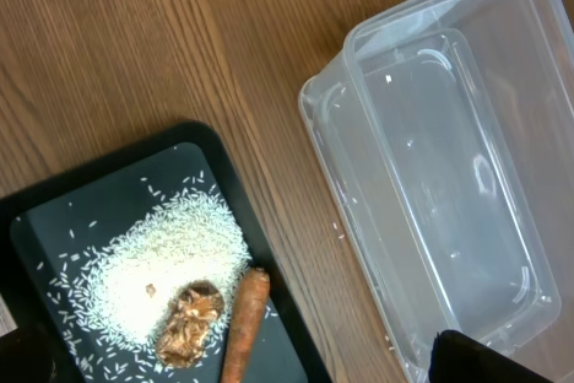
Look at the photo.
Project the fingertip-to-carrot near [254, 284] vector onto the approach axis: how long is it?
Roughly 19.4cm

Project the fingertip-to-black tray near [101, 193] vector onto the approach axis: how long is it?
Roughly 22.3cm

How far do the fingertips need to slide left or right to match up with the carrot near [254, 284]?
Right: 0.9cm

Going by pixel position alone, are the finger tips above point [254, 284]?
No

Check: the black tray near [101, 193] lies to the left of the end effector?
Yes

